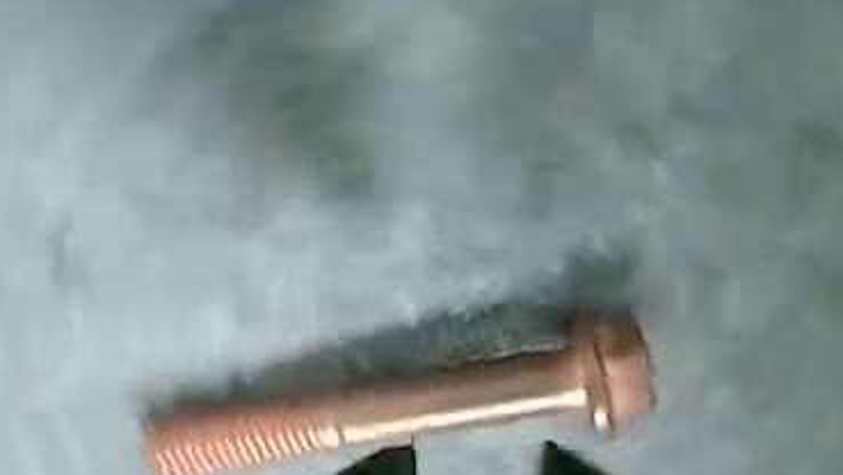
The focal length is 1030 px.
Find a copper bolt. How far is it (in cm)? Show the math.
Position in the image: (599, 373)
Endpoints: (147, 426), (649, 370)
Size in pixels = sqrt((649 - 147)**2 + (426 - 370)**2) = 505 px
Physical size ~ 7.5 cm
Distance = focal length * physical size / size in pixels = 1030 * 7.5 / 505 = 15.3 cm
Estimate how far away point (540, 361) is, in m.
0.154
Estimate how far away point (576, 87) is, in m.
0.134
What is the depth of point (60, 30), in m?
0.121
